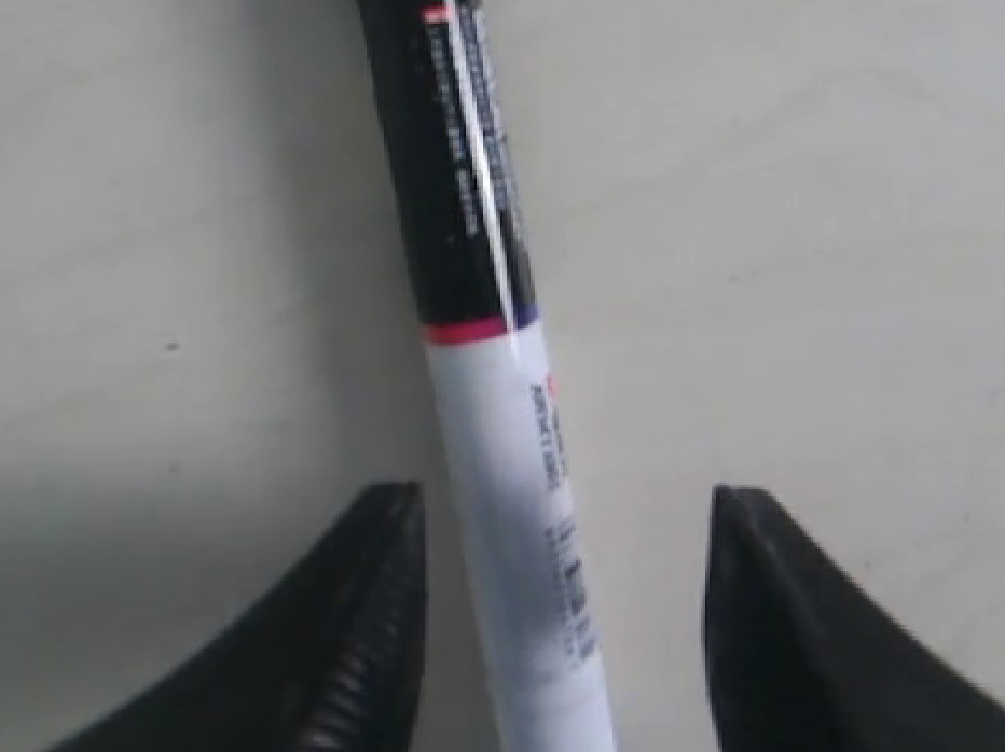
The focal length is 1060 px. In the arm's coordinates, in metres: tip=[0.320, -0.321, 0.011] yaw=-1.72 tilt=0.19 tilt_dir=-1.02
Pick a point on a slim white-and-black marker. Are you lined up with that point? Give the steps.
Slim white-and-black marker: pixel (497, 462)
Spot straight below the gripper: (565, 513)
Error right in the image: about -0.008 m
Error up in the image: about 0.008 m
Image right, in the arm's axes = (cos(yaw), sin(yaw)) = (cos(-1.72), sin(-1.72)) = (-0.149, -0.989)
Image up, in the arm's axes = (-sin(yaw), cos(yaw)) = (0.989, -0.149)
Move = error right * image right + error up * image up = -0.008 * (-0.149, -0.989) + 0.008 * (0.989, -0.149) = (0.009, 0.007) m
Target = tip + move = (0.320, -0.321) + (0.009, 0.007) = (0.329, -0.314) m
Distance to move = sqrt(0.009^2 + 0.007^2) = 0.011 m
Lined up (within 0.02 m)? 0.011 < 0.02, so yes
